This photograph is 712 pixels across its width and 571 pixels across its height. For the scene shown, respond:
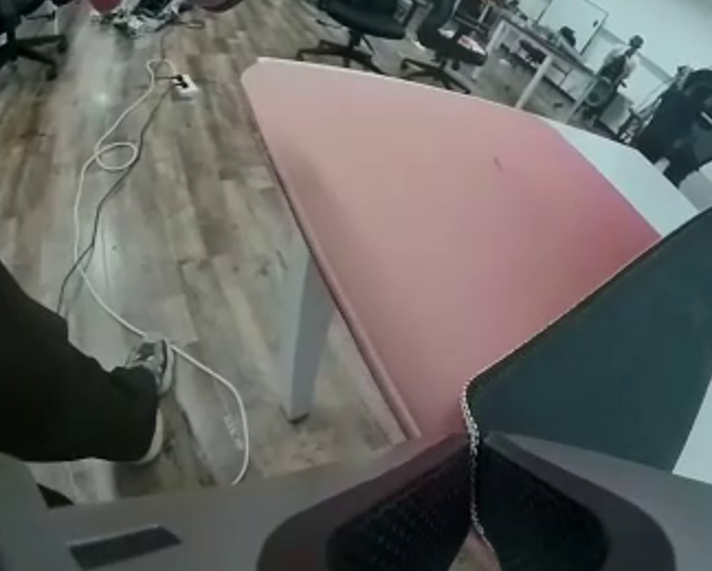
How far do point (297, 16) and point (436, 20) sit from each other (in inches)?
58.86

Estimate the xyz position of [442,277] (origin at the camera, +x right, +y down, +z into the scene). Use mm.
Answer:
(41, -4, 158)

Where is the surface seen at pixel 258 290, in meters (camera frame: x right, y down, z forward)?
(-0.286, 0.016, 1.027)

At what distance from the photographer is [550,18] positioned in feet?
12.839

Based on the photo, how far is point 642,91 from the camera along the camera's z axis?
3.212 meters

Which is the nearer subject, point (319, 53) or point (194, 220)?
point (194, 220)

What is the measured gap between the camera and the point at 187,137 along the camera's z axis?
53.23 inches

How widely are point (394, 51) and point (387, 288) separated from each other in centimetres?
334.1

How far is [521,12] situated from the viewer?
430.7cm

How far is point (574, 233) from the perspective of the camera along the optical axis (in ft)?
0.719

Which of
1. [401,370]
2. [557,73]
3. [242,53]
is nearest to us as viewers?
[401,370]

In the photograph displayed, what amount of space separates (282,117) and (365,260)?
11.7 centimetres

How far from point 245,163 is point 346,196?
1.312 metres

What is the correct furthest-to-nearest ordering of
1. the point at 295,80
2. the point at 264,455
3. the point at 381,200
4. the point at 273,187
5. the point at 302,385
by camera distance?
1. the point at 273,187
2. the point at 264,455
3. the point at 302,385
4. the point at 295,80
5. the point at 381,200

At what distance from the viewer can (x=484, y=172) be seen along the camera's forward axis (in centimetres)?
23.3

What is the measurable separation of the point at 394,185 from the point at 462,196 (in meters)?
0.048

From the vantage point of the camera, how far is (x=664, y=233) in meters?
0.311

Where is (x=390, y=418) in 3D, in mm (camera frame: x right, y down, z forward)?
(77, 355, 875)

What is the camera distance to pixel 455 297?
15.3 centimetres

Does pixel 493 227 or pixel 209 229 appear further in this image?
pixel 209 229

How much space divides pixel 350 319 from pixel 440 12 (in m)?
2.717

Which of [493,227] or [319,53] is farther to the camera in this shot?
[319,53]

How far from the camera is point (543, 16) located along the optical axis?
3997 millimetres
